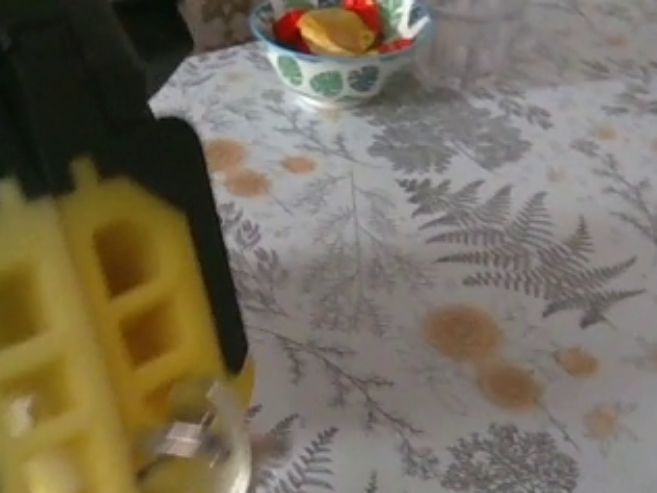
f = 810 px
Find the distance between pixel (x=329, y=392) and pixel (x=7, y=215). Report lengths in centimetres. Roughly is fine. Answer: 31cm
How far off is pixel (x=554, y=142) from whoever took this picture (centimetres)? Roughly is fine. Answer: 57cm
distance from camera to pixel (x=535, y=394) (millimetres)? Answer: 396mm
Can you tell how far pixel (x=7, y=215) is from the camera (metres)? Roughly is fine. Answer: 0.10m
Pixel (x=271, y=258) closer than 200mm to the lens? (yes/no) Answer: No
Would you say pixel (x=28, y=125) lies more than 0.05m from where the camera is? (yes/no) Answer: Yes
